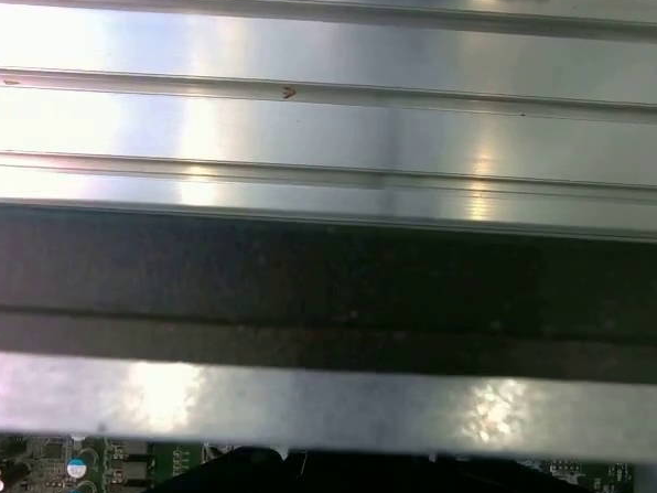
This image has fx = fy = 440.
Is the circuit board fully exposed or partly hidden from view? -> It is partly hidden, with only bits of it showing along the bottom edge.
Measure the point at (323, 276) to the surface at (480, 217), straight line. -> 0.201 meters.
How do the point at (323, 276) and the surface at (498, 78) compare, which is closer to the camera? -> The point at (323, 276).
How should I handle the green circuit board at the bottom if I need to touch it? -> Ground yourself first and hold it only by its edges, keeping your fingers off the components.
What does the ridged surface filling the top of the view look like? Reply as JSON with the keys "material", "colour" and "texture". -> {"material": "metal", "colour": "silver", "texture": "smooth with long parallel grooves"}
